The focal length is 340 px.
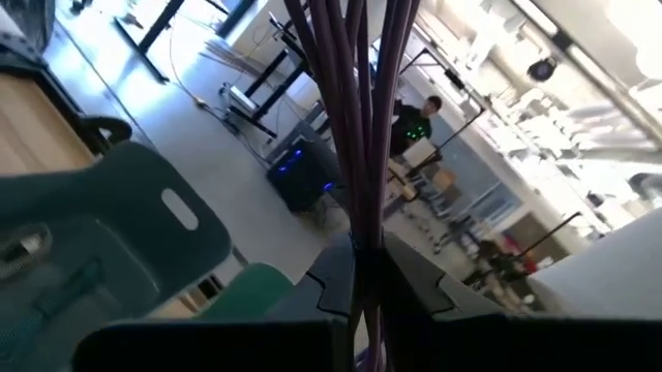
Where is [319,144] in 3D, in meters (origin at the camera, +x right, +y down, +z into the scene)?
(-0.162, -0.367, 2.942)

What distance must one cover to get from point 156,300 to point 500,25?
4.298 metres

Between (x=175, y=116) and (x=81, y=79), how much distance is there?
0.643 m

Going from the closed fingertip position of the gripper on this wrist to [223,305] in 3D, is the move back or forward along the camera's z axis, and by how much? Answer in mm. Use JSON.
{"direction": "forward", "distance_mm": 287}

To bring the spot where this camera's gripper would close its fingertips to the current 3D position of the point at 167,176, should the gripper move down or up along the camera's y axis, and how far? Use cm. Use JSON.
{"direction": "up", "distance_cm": 3.1}

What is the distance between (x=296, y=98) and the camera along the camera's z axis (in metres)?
3.583

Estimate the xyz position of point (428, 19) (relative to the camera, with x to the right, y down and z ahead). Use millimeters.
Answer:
(1188, -2181, 4348)

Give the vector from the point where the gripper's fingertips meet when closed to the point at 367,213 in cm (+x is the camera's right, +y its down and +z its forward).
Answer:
(-0.3, -1.1, -2.0)

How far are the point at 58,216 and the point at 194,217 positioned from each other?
14.1 centimetres

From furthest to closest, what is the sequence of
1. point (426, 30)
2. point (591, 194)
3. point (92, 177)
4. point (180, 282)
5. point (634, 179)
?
point (426, 30), point (591, 194), point (634, 179), point (180, 282), point (92, 177)

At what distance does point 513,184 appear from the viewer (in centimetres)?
403.5

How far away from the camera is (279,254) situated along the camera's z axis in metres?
2.360

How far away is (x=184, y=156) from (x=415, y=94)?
2.672 metres

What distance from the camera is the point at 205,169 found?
237.2 cm

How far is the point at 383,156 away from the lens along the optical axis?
8.7cm

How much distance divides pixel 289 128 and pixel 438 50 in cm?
229.8

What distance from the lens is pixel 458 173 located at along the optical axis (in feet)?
12.812

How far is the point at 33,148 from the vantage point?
0.422 meters

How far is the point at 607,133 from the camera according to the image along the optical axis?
3626 millimetres

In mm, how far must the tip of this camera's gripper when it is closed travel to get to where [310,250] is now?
2680

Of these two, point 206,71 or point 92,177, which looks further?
point 206,71

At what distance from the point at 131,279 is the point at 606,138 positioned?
467.4 centimetres

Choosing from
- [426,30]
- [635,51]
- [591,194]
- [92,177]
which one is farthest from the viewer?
[426,30]

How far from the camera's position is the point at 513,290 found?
10.945 feet

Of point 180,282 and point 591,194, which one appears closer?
point 180,282

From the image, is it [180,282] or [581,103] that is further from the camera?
[581,103]

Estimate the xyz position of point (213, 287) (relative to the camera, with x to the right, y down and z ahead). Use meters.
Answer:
(-0.176, 0.144, 0.472)
